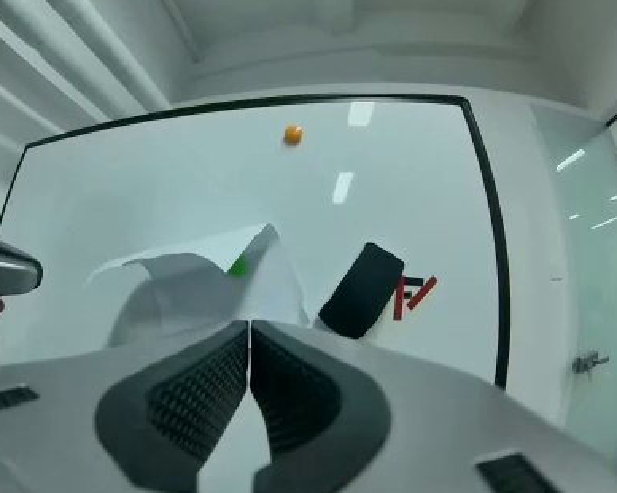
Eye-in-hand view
The depth of the paper at (190, 274) is 13.0 inches.
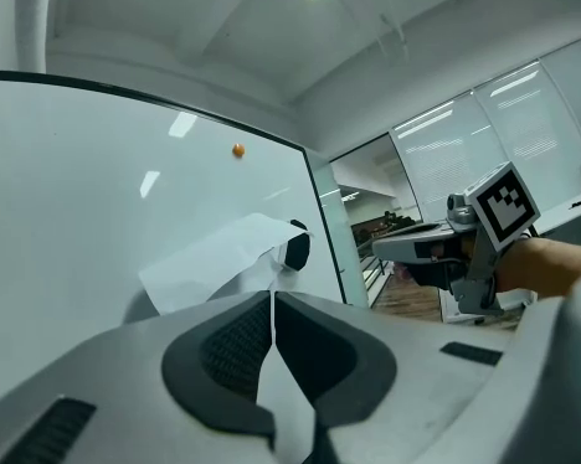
The depth of the surface at (364, 202) is 112.8 inches.
